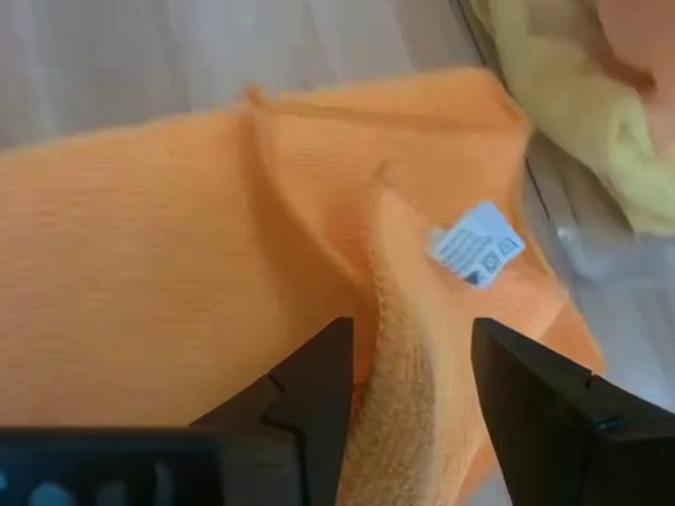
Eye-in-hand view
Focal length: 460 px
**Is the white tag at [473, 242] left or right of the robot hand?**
Right.

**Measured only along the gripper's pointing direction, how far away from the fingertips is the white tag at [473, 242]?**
Around 1.0 inches.

